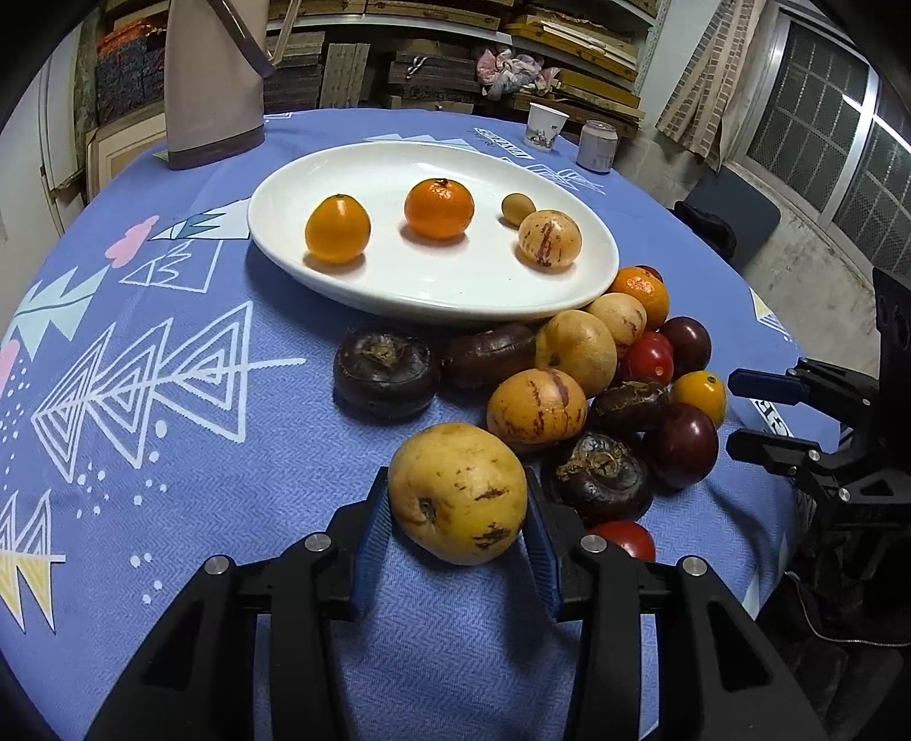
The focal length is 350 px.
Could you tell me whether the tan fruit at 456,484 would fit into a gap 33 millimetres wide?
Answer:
no
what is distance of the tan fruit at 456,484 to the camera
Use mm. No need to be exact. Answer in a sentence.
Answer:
The tan fruit at 456,484 is at a depth of 89 millimetres.
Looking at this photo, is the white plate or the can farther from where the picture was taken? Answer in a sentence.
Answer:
Of the white plate and the can, the one farther from the camera is the can.
